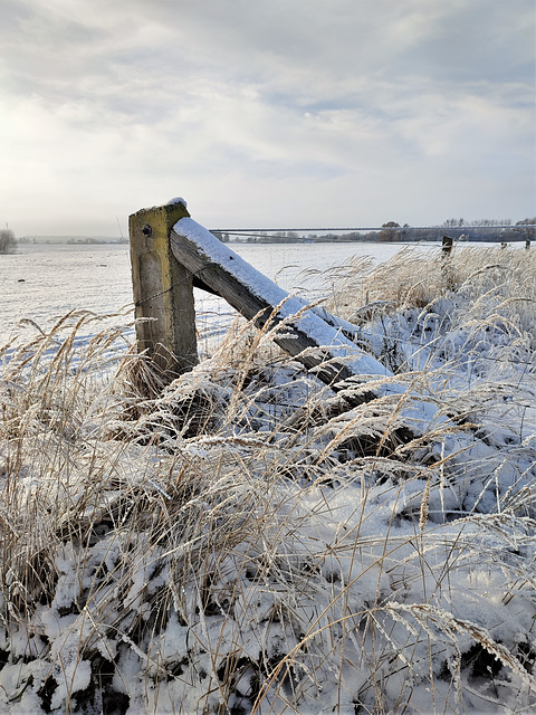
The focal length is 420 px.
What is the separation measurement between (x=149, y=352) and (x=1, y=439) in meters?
0.95

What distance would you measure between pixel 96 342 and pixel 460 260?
594 centimetres

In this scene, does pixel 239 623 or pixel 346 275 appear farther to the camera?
pixel 346 275

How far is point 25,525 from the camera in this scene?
1.30 m

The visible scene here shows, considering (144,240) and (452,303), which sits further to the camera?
(452,303)

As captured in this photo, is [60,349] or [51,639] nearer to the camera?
[51,639]

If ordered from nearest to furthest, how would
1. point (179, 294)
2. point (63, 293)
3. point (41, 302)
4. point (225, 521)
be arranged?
point (225, 521) < point (179, 294) < point (41, 302) < point (63, 293)

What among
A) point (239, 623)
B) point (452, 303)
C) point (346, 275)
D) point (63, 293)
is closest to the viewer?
point (239, 623)

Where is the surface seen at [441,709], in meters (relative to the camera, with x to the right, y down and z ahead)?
(0.43, 0.88, 1.04)

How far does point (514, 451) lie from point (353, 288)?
2866 millimetres

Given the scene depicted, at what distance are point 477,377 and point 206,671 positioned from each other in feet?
7.48

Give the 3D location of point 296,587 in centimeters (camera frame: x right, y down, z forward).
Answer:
(9, 71, 129)

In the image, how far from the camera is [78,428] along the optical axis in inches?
60.7

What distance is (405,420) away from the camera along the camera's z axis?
1.81m

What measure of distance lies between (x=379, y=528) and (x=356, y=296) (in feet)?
10.9

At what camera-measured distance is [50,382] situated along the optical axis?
65.1 inches

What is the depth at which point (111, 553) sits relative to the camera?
1382 millimetres

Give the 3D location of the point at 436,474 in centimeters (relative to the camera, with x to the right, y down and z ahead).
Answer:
(42, 29, 104)

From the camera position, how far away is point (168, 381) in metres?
2.40

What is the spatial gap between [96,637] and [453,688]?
0.98 meters

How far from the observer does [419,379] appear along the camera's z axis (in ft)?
5.04

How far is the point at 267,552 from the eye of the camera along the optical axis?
1.12 metres

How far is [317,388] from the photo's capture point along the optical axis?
2.19m
